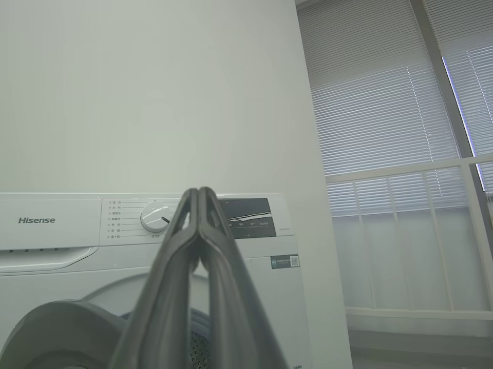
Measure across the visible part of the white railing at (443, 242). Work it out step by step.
True span ≈ 95.2 cm
Opposite edges: (433, 162), (454, 318)
Apparent span = √((454 - 433)² + (318 - 162)²) = 157 px
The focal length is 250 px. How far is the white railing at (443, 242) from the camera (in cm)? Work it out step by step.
Distance from the camera = focal length × true span / apparent span = 250 × 95.2 / 157 = 151.6 cm
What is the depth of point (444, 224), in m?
1.486
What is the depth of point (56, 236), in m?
0.430
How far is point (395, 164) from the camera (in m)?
1.551
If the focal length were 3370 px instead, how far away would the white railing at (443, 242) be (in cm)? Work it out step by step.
Distance from the camera = focal length × true span / apparent span = 3370 × 95.2 / 157 = 2043.5 cm
